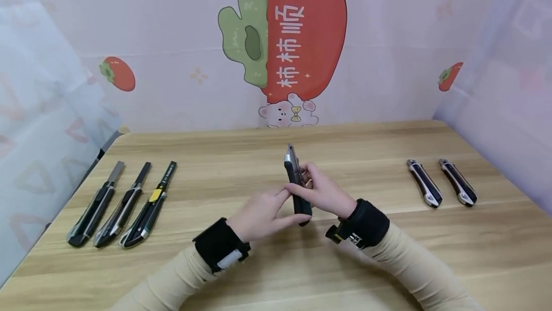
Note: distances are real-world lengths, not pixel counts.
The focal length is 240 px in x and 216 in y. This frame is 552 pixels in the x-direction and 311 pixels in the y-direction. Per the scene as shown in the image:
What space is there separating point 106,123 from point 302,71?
2.004 ft

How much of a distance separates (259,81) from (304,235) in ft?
1.374

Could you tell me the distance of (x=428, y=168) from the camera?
56.7 cm

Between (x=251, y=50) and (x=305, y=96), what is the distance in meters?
0.200

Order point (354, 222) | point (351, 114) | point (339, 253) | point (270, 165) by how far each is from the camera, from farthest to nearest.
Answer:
point (351, 114) → point (270, 165) → point (339, 253) → point (354, 222)

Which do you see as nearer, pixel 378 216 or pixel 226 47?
pixel 378 216

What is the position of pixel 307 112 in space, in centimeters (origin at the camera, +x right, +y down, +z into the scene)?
(9.4, -14.2, 70.3)

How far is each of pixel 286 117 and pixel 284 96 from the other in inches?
2.94

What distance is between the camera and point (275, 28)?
0.544 metres

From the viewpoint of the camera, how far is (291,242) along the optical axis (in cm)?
44.6

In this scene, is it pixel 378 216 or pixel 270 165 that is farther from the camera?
pixel 270 165

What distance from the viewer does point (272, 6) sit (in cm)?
51.3

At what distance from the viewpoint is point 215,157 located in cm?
64.3

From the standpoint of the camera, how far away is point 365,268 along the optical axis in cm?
40.2

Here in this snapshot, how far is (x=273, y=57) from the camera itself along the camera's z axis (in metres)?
0.594

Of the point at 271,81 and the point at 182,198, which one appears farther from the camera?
the point at 271,81

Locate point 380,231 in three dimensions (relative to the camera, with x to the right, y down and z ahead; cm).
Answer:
(14.2, 11.4, 31.8)

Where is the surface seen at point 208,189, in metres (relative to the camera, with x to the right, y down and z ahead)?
(-0.152, 0.086, 0.563)

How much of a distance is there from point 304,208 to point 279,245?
102 millimetres

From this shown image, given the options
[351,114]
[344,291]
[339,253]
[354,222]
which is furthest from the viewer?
[351,114]

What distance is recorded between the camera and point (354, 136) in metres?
0.709

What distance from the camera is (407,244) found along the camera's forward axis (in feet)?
1.061

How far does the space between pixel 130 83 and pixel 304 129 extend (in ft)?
1.518
